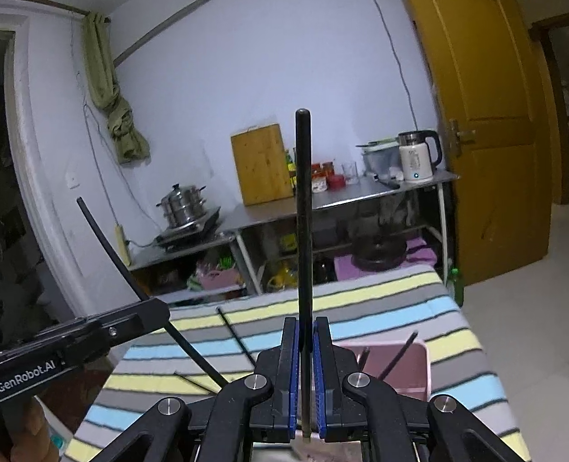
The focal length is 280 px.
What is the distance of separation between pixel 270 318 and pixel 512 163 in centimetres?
154.5

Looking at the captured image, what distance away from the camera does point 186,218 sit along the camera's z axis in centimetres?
146.4

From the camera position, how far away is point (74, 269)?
1.11m

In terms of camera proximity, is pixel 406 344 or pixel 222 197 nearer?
pixel 406 344

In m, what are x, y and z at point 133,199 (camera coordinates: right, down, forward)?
(-0.991, -0.223, 1.636)

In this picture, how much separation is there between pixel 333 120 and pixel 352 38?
0.56 m

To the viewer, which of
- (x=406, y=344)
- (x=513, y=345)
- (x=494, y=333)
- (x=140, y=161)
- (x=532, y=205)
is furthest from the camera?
(x=140, y=161)

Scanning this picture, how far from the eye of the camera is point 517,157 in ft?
3.74

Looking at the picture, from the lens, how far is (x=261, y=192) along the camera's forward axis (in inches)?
64.91

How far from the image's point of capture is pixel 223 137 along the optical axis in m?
1.63

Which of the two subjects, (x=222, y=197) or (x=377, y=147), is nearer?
(x=377, y=147)

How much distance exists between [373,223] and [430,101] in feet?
2.85

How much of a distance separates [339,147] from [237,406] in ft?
5.39

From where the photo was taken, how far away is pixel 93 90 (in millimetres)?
1257

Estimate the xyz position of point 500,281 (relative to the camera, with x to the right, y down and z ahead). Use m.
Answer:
(1.343, 0.283, 1.334)

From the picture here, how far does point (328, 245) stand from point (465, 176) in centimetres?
87.7

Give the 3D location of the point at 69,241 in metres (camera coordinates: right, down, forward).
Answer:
(-1.079, 0.024, 1.087)

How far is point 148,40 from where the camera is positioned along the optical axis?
140.5cm

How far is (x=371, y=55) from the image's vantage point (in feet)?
4.51

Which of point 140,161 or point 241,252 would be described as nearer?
point 241,252

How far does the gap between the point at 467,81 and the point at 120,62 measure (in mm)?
2154

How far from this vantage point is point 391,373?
0.830 feet

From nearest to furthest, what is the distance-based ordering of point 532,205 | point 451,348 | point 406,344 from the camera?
point 406,344, point 451,348, point 532,205
